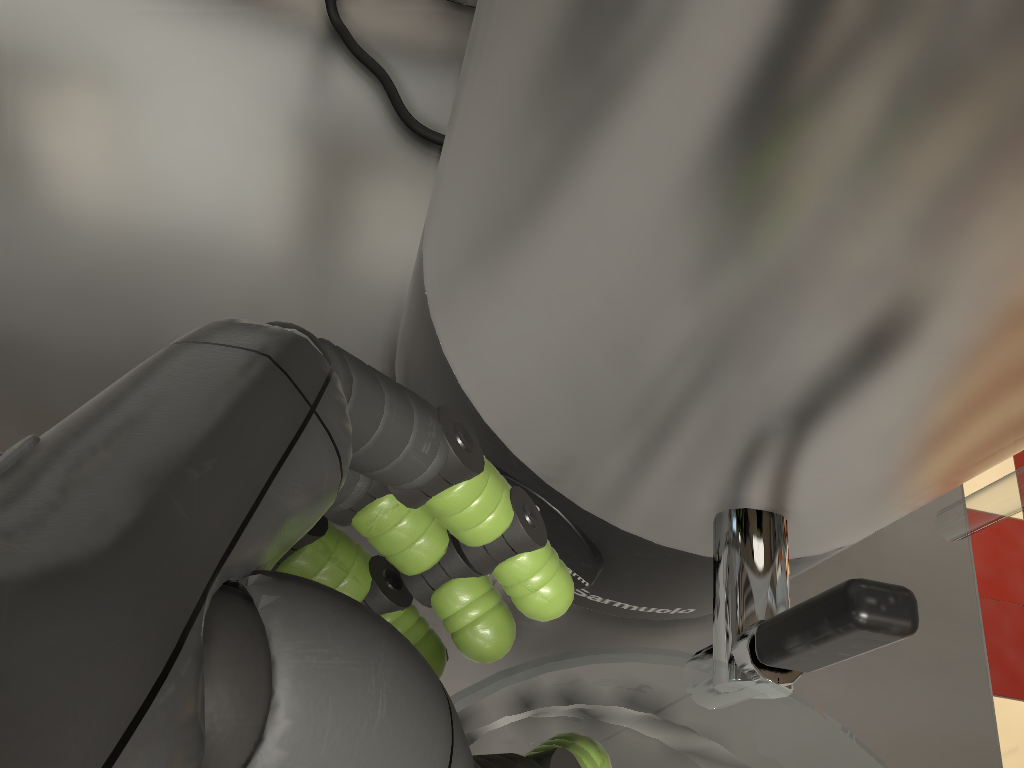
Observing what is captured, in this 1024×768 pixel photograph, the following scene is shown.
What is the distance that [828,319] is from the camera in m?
0.192

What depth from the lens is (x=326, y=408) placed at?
0.427ft

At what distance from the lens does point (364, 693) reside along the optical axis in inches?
3.89

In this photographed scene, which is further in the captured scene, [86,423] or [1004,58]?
[1004,58]

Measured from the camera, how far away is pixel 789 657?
0.230 m

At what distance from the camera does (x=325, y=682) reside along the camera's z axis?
96 millimetres

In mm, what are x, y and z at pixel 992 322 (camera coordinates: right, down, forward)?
(94, -12, 179)

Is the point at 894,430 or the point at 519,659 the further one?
the point at 519,659

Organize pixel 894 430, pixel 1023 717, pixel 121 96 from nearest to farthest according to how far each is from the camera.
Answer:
pixel 894 430, pixel 121 96, pixel 1023 717

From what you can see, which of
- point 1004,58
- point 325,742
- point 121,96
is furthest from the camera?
point 121,96

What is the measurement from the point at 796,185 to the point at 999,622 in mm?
1566

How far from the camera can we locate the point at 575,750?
0.550 feet

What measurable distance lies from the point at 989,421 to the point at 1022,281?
59mm

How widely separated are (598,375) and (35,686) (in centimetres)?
18.9

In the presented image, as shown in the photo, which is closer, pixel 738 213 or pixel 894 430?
pixel 738 213

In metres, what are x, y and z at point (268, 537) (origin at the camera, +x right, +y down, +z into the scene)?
(-0.029, 0.018, 0.108)

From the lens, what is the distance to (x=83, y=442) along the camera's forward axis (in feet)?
0.331

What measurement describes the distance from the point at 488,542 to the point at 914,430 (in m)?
0.109

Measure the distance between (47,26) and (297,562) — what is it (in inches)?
15.96

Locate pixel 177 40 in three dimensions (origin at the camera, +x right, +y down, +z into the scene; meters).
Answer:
(-0.177, -0.182, 0.485)

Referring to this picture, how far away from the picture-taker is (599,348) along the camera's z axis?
242mm

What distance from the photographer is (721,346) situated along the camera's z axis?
213 mm

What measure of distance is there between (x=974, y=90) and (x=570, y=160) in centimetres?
9.1
